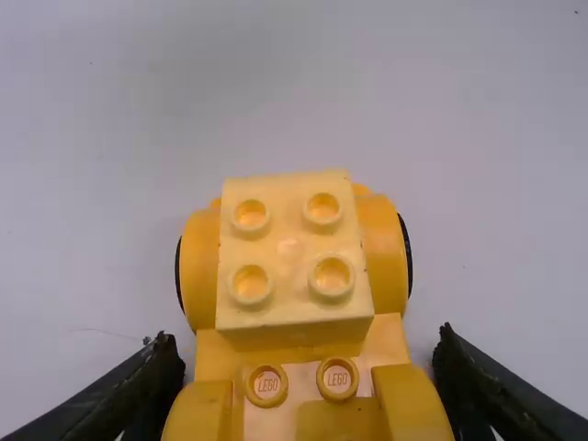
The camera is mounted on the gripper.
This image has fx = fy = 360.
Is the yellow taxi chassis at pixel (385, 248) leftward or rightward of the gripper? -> Right for the yellow taxi chassis at pixel (385, 248).
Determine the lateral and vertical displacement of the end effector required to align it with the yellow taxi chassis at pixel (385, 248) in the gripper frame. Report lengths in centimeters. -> It's 2 centimeters to the right and 3 centimeters up.
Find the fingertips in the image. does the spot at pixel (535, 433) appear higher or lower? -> In the image, the spot at pixel (535, 433) appears lower than the fingertips.
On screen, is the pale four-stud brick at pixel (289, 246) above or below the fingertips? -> In the shot, the pale four-stud brick at pixel (289, 246) is above the fingertips.
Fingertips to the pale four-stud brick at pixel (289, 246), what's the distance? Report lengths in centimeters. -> Close to 3 centimeters.
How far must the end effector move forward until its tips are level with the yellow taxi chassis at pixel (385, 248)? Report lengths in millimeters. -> 7 millimeters more.
